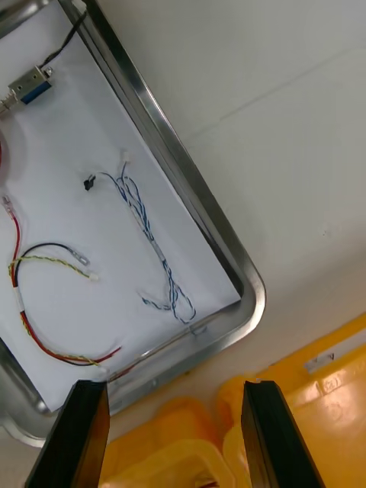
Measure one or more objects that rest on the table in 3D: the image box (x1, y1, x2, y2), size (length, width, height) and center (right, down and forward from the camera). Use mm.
yellow plastic bin: [101, 397, 222, 482]; [107, 26, 60]; [-24, 172, 269] mm

